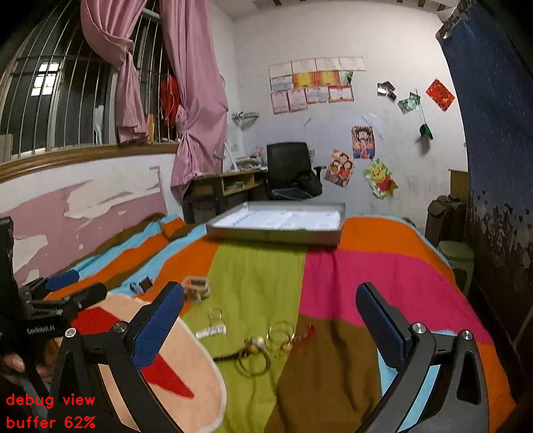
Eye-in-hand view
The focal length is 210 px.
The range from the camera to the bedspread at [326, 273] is 38.1 centimetres.
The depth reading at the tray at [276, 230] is 44.8 centimetres.
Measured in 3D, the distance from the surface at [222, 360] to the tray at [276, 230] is 28.7 centimetres.
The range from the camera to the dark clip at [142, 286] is 44.4 centimetres.
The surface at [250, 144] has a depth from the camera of 239.7 centimetres.
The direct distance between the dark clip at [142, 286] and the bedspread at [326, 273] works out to 45.2 centimetres.
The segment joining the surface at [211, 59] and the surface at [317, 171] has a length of 158.3 centimetres.
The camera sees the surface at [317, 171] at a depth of 194.3 centimetres.
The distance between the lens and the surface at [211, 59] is 142.9 centimetres.
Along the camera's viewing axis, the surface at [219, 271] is 45.1 centimetres out.
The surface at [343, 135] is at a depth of 199.5 centimetres.
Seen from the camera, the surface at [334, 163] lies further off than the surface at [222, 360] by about 185.4 centimetres.
